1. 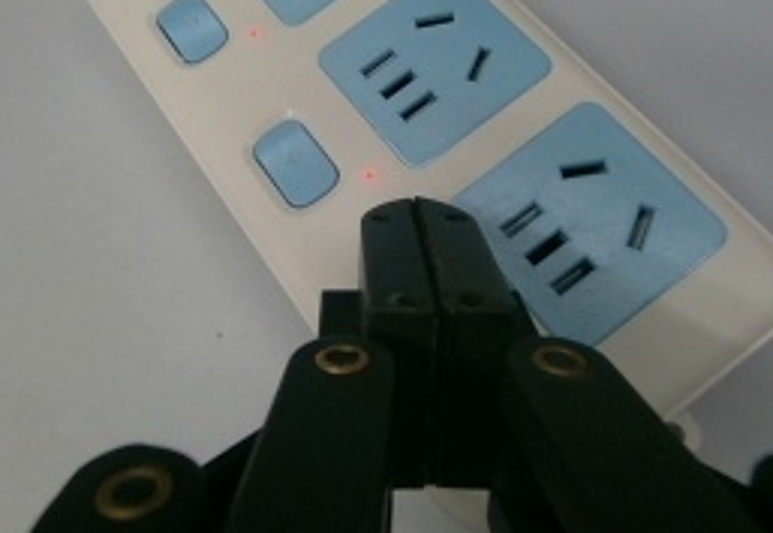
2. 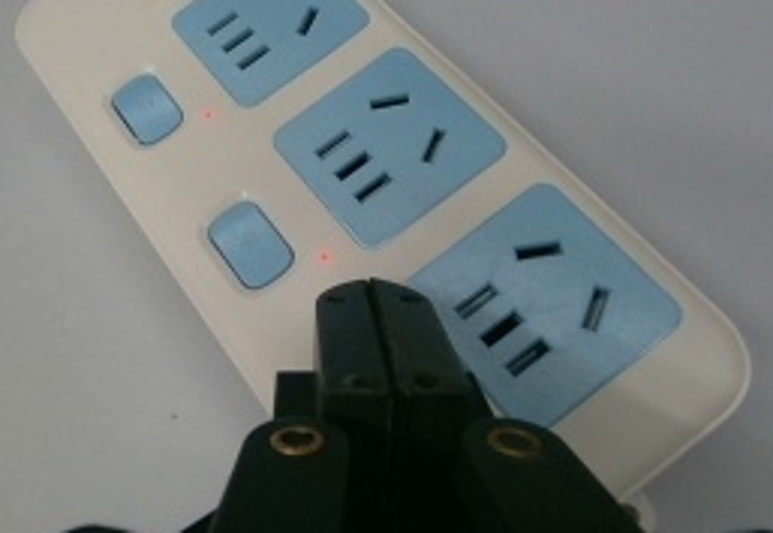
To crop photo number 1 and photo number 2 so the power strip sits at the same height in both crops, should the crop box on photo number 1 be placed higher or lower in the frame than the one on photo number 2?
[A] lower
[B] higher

B

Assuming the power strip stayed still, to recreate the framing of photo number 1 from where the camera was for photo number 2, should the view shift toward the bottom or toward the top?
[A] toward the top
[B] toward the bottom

B

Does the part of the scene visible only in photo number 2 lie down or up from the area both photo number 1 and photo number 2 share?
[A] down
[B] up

B

